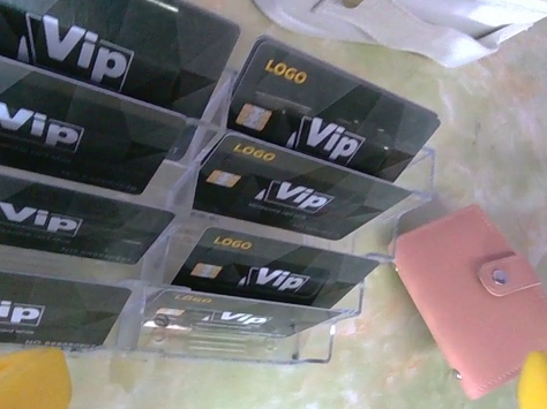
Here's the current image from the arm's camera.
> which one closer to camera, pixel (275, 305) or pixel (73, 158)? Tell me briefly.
Looks like pixel (73, 158).
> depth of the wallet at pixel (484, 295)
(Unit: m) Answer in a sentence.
It's 0.275 m away.
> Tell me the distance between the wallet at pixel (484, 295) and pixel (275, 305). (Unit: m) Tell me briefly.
0.152 m
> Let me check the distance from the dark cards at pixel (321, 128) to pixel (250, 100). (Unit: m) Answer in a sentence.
My estimate is 0.031 m.
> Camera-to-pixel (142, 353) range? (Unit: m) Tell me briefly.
Roughly 0.216 m from the viewpoint.
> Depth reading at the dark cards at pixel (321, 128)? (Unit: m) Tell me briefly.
0.174 m, roughly.
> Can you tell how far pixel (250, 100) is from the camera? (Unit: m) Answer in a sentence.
It's 0.160 m away.
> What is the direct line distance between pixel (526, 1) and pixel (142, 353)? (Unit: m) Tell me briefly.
~0.320 m
